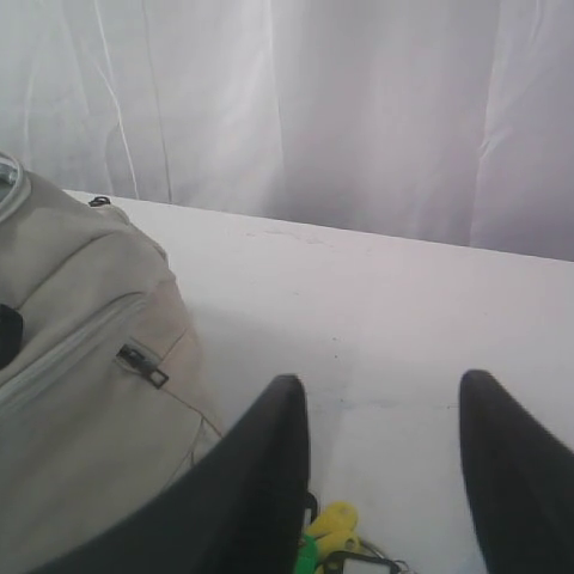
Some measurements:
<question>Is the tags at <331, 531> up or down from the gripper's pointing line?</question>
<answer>Down</answer>
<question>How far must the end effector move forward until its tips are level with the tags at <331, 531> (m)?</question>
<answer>Roughly 0.196 m</answer>
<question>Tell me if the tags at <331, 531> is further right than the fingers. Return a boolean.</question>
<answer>False</answer>
